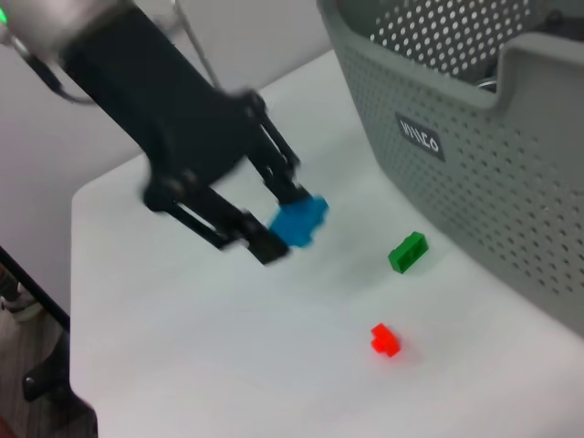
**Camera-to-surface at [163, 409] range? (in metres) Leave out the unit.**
0.411

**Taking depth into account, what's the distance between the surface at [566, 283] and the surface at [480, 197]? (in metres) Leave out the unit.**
0.066

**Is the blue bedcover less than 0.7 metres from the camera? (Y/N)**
Not visible.

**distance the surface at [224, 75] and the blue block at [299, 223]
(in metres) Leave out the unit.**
0.469

